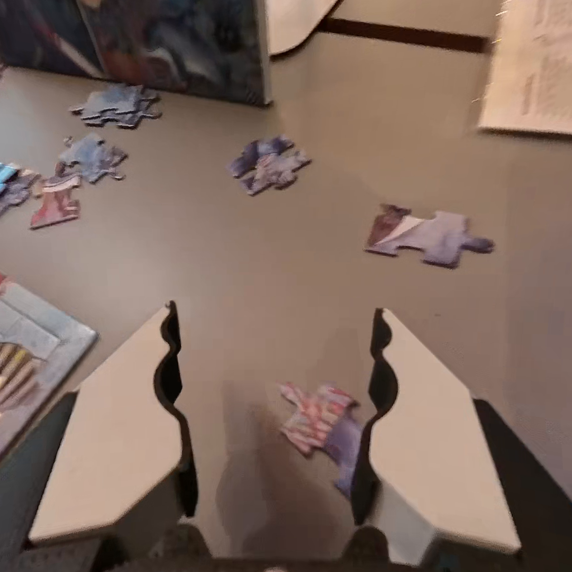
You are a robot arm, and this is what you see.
Input: Estimate the distance between the camera and the point at x=207, y=207.
Output: Depth: 0.240 m.
Input: Would you say the point at x=262, y=140 sits under 0.2 m away from the camera? (Y/N)
Output: N.
Input: 0.7 m: is the point at x=390, y=87 farther than that from the camera? (Y/N)
Output: N.
